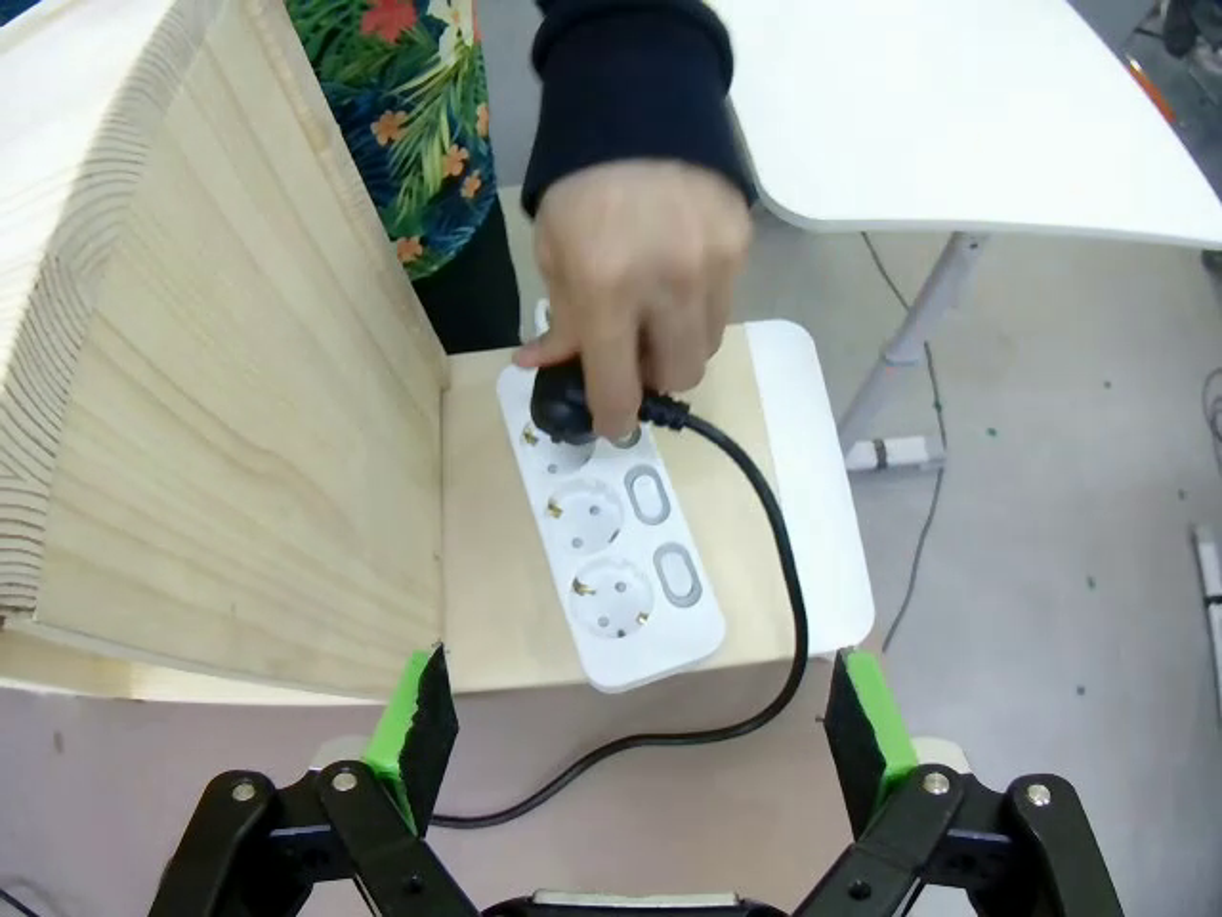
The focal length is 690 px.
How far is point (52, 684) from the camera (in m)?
0.323
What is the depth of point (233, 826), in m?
0.079
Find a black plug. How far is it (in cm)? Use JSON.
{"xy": [566, 405], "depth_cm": 27.1}
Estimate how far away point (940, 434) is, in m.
1.395
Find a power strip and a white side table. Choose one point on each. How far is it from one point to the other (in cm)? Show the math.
Power strip: at (615, 543), depth ≈ 32.4 cm
White side table: at (993, 113), depth ≈ 57.6 cm
Offset in the image plane ≈ 56.9 cm
Depth offset = 57.6 - 32.4 = 25.2 cm
Total distance = √(offset in the image plane² + depth offset²) = √(56.9² + 25.2²) = 62.2 cm
